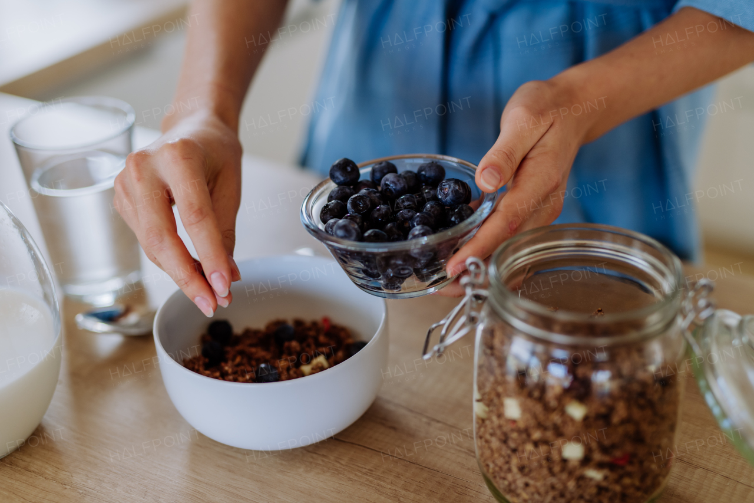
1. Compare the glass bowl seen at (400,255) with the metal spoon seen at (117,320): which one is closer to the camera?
The glass bowl.
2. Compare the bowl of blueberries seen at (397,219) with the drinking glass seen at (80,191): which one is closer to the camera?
The bowl of blueberries.
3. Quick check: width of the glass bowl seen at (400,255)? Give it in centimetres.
Around 9.8 centimetres.
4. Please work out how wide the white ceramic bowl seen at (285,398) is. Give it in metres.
Around 0.136 metres.
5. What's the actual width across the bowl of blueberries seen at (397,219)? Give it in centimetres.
Around 11.2 centimetres.
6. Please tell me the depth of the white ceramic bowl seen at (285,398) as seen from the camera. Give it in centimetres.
Around 51.0 centimetres.
